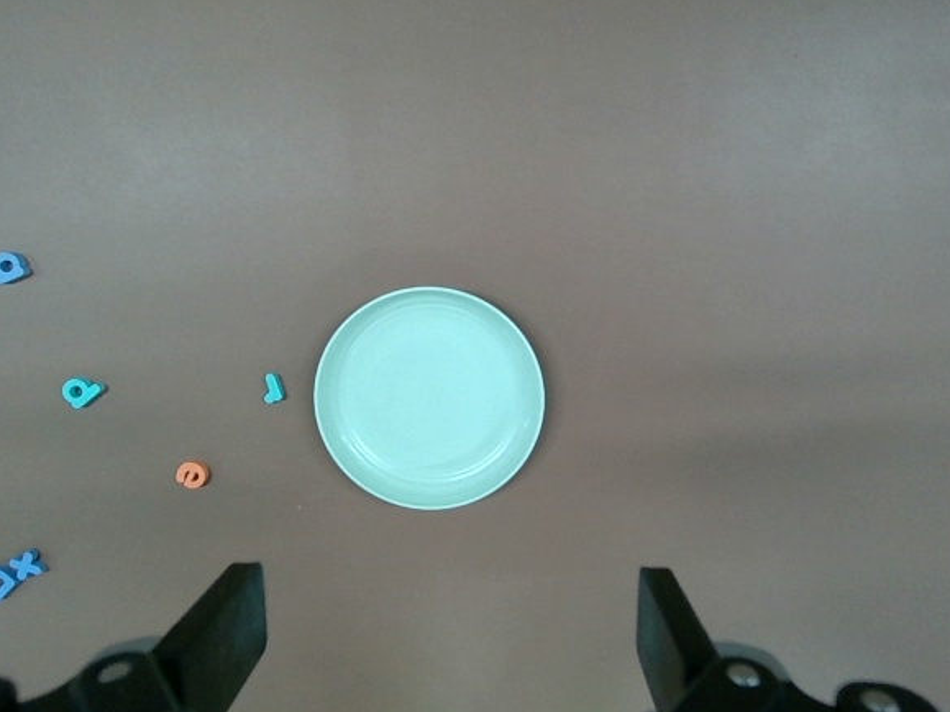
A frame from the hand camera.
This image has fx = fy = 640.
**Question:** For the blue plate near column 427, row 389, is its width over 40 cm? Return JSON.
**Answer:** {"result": false}

